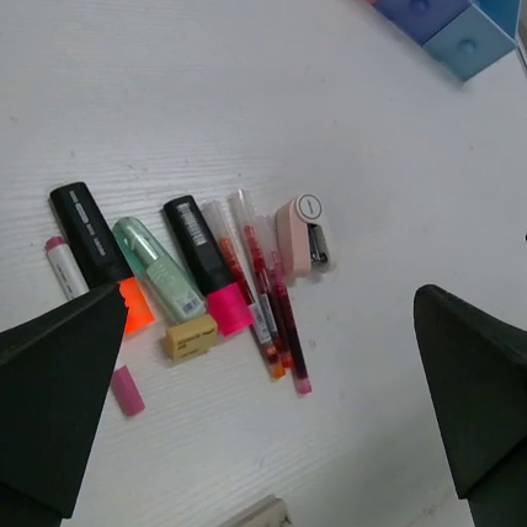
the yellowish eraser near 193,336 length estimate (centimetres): 3.6
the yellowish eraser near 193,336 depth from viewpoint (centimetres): 31.6
